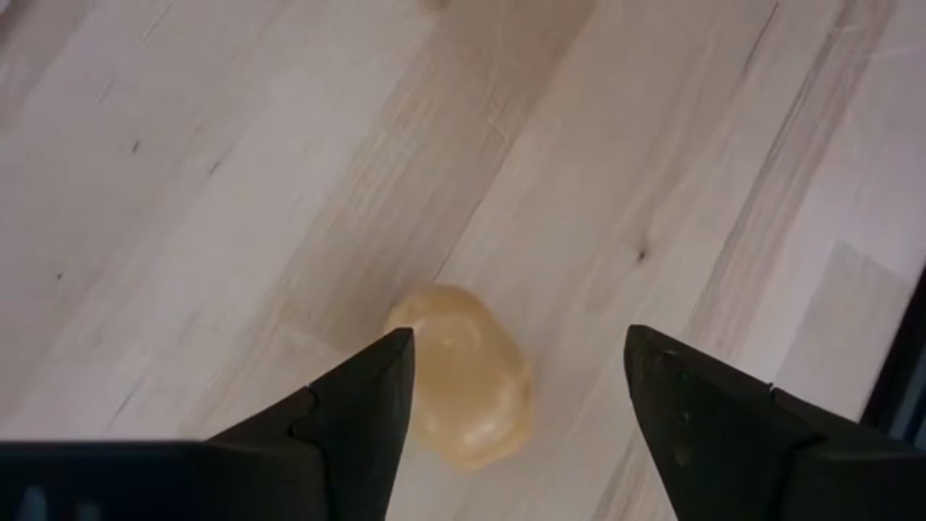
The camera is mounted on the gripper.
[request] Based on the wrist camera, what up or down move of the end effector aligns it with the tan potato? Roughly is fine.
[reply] 0.04 m down
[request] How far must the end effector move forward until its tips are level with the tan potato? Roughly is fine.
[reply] approx. 0.03 m
